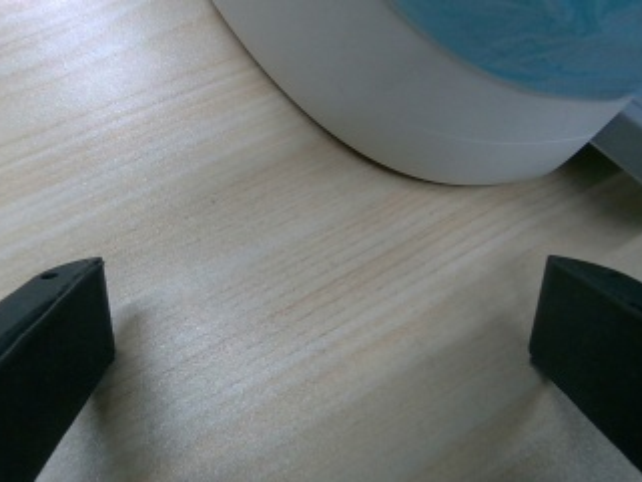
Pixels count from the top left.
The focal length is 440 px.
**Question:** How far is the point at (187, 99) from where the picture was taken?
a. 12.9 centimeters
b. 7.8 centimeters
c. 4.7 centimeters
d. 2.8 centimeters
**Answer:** a.

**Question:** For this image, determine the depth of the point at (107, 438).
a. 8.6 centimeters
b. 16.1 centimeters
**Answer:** a.

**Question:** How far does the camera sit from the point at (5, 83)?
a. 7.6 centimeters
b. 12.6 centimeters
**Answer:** b.

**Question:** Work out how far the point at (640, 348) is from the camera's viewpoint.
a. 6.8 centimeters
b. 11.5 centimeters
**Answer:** a.

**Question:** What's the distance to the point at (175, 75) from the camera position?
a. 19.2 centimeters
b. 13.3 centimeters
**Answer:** b.

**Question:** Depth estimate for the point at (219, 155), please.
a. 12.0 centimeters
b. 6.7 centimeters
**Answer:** a.

